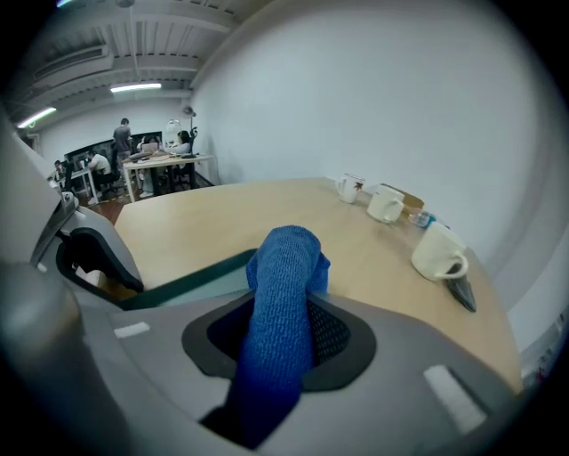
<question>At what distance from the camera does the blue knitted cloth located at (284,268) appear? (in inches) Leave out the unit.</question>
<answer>3.8</answer>
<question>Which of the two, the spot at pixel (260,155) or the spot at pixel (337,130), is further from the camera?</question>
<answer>spot at pixel (260,155)</answer>
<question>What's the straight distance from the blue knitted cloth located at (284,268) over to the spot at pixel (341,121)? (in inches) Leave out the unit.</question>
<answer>37.2</answer>
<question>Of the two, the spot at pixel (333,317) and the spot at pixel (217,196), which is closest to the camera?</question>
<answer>spot at pixel (333,317)</answer>
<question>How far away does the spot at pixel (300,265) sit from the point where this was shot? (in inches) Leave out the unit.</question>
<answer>4.0</answer>
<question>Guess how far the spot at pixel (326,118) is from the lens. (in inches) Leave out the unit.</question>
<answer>28.6</answer>
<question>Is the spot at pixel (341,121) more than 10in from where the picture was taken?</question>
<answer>Yes</answer>
